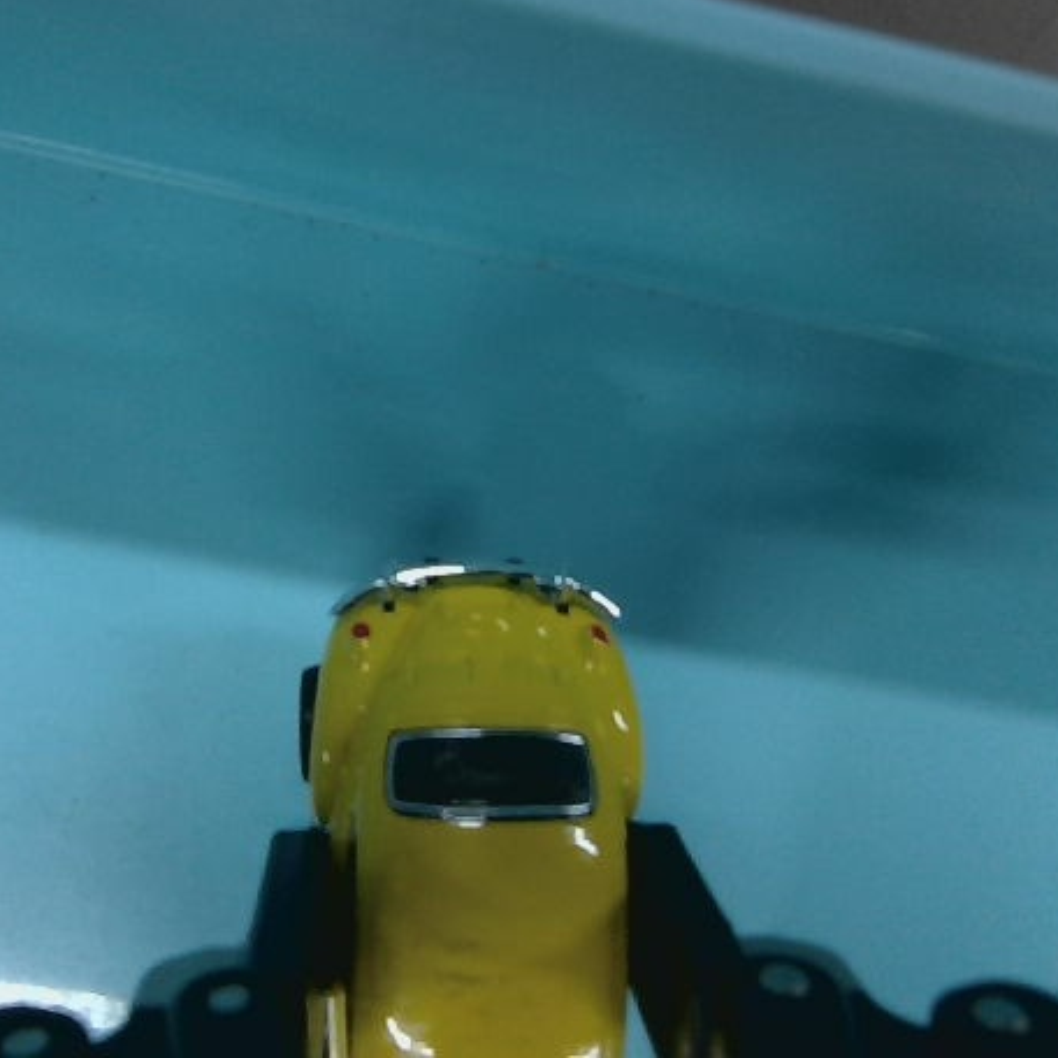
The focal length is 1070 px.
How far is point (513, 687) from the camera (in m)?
0.143
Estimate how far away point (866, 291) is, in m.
0.167
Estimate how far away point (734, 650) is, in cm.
19.1
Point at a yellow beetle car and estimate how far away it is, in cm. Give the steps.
Location: (467, 704)
Edge pixels: (314, 810), (632, 810)
Size in pixels = 632 − 314 = 318 px
True size ≈ 4.4 cm
Depth = focal length × true size / size in pixels = 1070 × 4.4 / 318 = 14.8 cm
